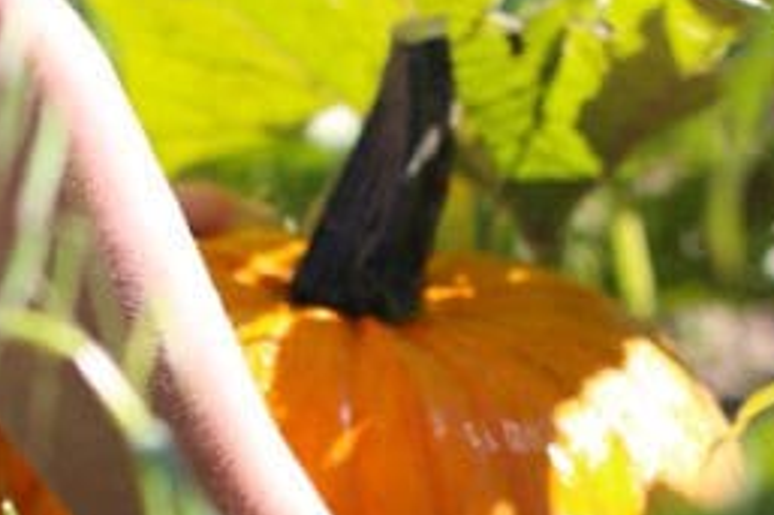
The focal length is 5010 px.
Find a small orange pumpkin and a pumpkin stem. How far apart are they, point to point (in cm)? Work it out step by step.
Small orange pumpkin: pixel (368, 414), depth ≈ 139.2 cm
Pumpkin stem: pixel (387, 188), depth ≈ 143.5 cm
Gap in the image plane ≈ 6.8 cm
Depth gap = 143.5 - 139.2 = 4.3 cm
Total distance = sqrt(gap in the image plane^2 + depth gap^2) = sqrt(6.8^2 + 4.3^2) = 8.0 cm
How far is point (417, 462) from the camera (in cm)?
138.5
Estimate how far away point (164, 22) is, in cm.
153.8
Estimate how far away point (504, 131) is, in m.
1.554
